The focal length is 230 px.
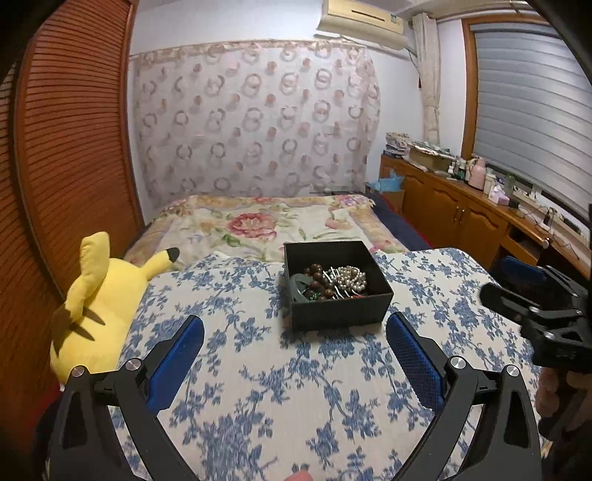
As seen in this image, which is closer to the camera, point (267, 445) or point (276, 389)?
point (267, 445)

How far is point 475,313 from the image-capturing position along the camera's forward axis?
289 mm

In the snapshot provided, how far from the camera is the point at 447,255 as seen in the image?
43.5 cm

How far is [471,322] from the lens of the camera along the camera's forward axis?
0.275 meters

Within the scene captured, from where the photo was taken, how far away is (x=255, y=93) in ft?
5.262

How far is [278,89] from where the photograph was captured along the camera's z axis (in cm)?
161.9

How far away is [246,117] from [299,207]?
108.4 cm

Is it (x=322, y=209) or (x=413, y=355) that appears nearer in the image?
(x=413, y=355)

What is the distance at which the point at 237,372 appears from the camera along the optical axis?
8.93 inches

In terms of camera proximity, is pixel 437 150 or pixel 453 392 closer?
pixel 453 392

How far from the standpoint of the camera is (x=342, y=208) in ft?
4.387

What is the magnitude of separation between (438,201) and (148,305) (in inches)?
70.91

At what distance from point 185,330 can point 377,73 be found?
8.215 ft

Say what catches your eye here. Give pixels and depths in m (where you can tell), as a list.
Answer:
- yellow plush toy [92,296]
- wooden wardrobe [66,148]
- blue floral cloth [259,392]: 0.208 m
- pale green bangle [301,280]
- cluttered wooden cabinet [465,212]: 1.199 m
- floral cover [259,222]: 1.175 m

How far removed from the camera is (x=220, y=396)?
0.649 feet

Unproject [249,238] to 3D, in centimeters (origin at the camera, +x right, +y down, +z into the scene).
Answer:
(-21.1, -6.3, 103.2)

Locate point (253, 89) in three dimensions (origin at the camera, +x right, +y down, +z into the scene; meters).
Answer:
(-0.369, -1.405, 1.580)

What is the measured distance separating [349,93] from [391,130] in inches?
24.19
